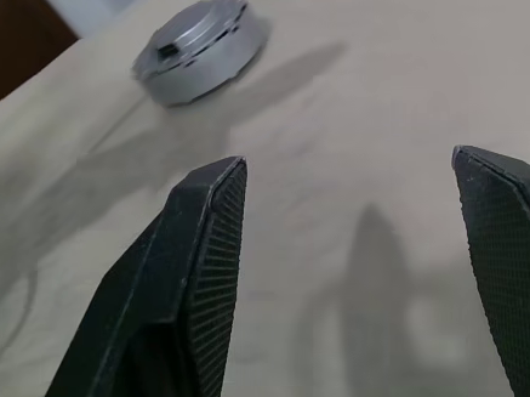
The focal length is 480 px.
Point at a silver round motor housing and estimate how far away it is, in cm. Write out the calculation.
Pixel: (200, 49)
Edges: (142, 84), (257, 15)
Size in the image = √((257 − 142)² + (84 − 15)²) = 134 px
Real size ≈ 9.1 cm
Distance = focal length × real size / size in the image = 480 × 9.1 / 134 = 32.6 cm
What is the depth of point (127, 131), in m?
0.33
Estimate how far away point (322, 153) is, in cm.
20.9
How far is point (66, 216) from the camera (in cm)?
28.6
